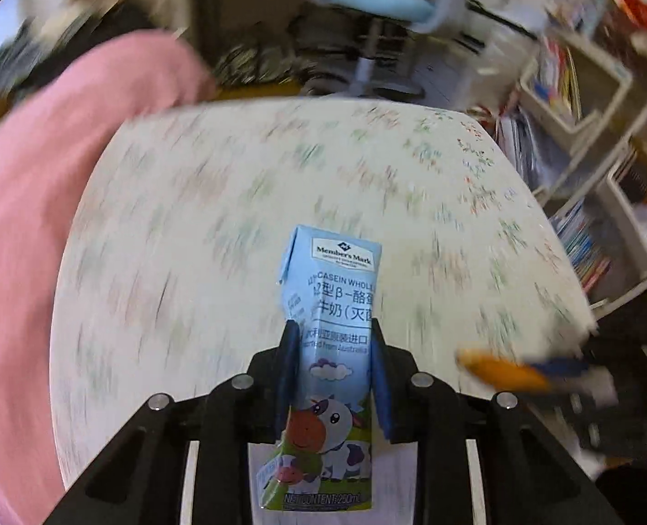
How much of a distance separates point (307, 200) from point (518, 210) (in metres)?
0.237

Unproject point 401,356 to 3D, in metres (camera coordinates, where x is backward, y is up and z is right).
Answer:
(-0.094, -0.034, 0.028)

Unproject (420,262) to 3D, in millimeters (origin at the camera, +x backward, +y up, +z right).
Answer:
(-211, 0, 76)

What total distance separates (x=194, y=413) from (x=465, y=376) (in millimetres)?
173

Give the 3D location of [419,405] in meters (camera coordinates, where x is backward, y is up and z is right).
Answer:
(-0.070, -0.041, 0.027)

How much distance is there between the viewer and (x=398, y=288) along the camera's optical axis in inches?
7.77

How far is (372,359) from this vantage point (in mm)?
100

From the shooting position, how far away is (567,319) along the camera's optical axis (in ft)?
0.649

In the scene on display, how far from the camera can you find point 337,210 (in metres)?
0.225

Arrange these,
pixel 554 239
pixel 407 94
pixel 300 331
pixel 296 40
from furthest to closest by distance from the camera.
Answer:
pixel 296 40, pixel 407 94, pixel 554 239, pixel 300 331

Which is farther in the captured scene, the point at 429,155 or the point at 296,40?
the point at 296,40

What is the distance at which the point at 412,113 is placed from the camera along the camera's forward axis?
32.1 centimetres

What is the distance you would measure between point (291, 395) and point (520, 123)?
982mm

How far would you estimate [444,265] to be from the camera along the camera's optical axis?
212mm

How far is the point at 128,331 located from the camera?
0.153 metres

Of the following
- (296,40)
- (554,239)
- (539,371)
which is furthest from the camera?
(296,40)

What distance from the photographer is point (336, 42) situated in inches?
41.20

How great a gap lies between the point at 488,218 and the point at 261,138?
0.793ft

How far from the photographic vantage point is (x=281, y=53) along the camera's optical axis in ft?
3.304

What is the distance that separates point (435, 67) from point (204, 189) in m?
1.021

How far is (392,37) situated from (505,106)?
2.426 ft

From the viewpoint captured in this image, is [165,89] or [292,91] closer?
[165,89]

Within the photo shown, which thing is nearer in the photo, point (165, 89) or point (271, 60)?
point (165, 89)
